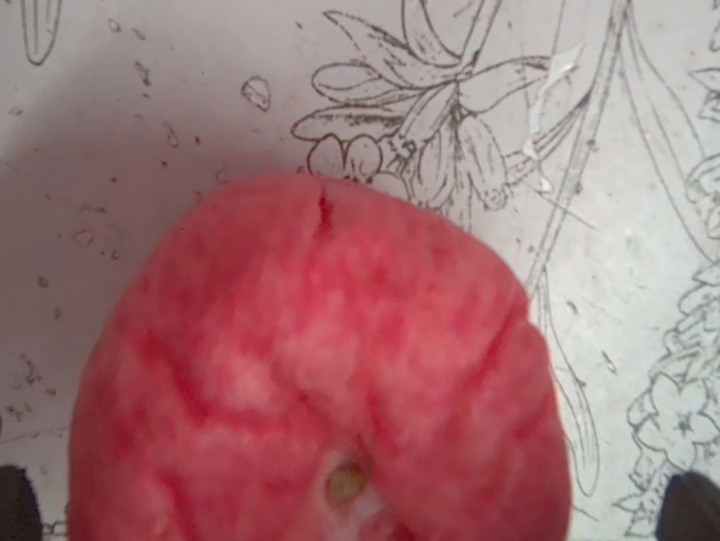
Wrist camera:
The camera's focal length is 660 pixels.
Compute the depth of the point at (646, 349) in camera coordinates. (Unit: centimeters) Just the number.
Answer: 14.7
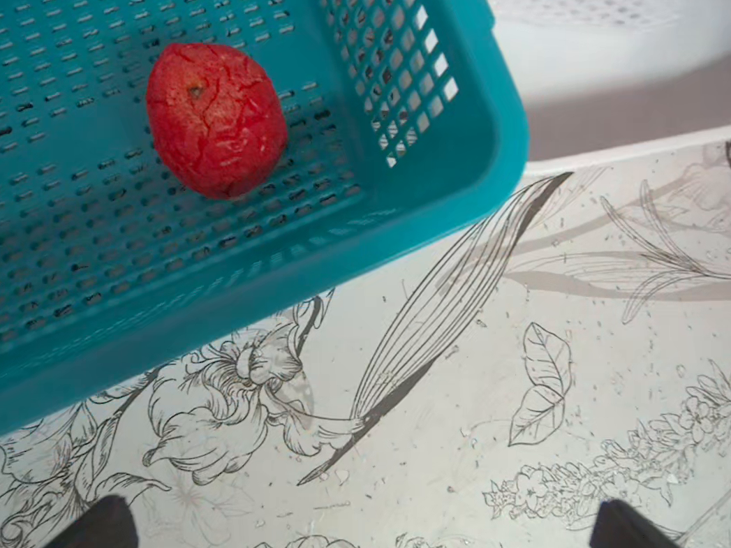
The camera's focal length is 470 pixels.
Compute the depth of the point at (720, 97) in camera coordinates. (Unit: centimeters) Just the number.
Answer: 29.7
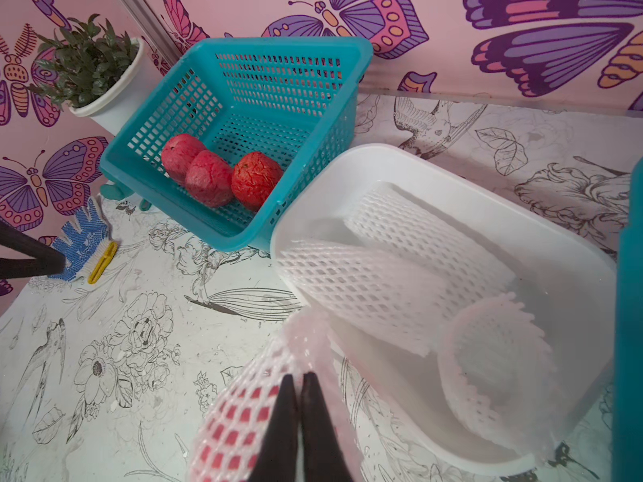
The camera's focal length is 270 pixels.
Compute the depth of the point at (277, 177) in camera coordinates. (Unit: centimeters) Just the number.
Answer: 34.2
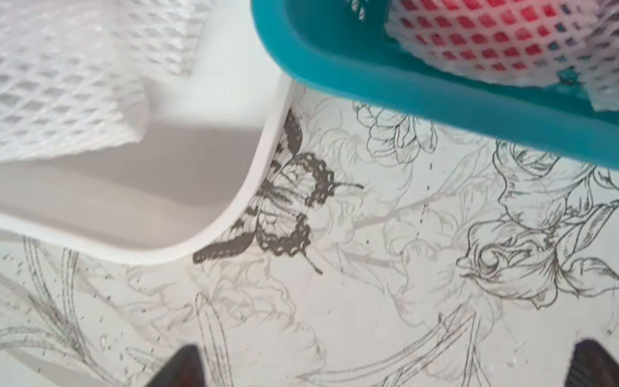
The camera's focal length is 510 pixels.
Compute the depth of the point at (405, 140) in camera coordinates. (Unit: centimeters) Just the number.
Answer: 27.2
